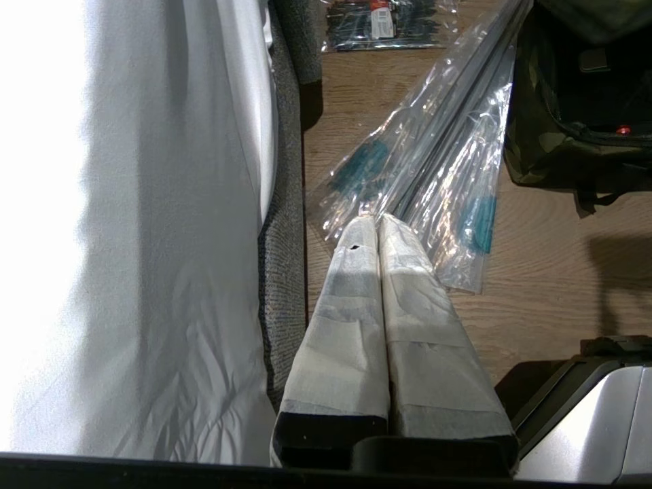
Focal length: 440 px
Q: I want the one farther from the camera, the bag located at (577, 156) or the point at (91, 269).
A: bag located at (577, 156)
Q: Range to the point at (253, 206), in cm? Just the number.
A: 31.9
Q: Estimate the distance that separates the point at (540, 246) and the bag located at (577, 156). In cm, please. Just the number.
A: 15.8
